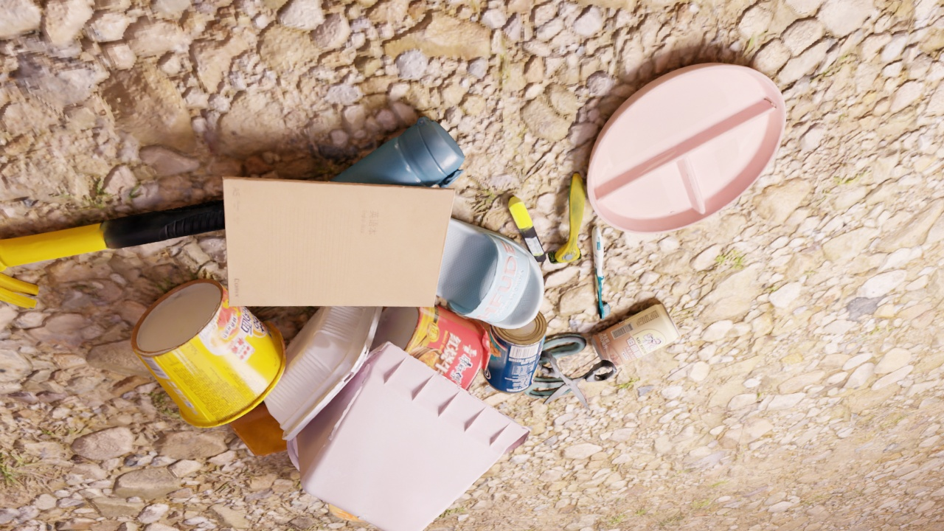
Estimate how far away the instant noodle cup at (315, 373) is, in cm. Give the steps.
Edges: (381, 307), (280, 429)
True size across the line of sight ≈ 18.7 cm
Size in pixels = sqrt((381 - 280)^2 + (429 - 307)^2) = 158 px
Focal length ≈ 680 px
Depth = focal length * true size / size in pixels = 680 * 18.7 / 158 = 80.5 cm
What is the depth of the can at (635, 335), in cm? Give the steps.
Edges: (598, 355), (671, 319)
True size across the line of sight ≈ 11.8 cm
Size in pixels = sqrt((671 - 598)^2 + (355 - 319)^2) = 81 px
Depth = focal length * true size / size in pixels = 680 * 11.8 / 81 = 99.1 cm
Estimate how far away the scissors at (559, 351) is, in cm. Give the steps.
Edges: (572, 332), (532, 397)
True size across the line of sight ≈ 11.7 cm
Size in pixels = sqrt((572 - 532)^2 + (397 - 332)^2) = 76 px
Depth = focal length * true size / size in pixels = 680 * 11.7 / 76 = 104.7 cm
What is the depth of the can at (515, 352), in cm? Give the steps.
Edges: (540, 313), (495, 389)
True size across the line of sight ≈ 11.9 cm
Size in pixels = sqrt((540 - 495)^2 + (389 - 313)^2) = 88 px
Depth = focal length * true size / size in pixels = 680 * 11.9 / 88 = 92.0 cm
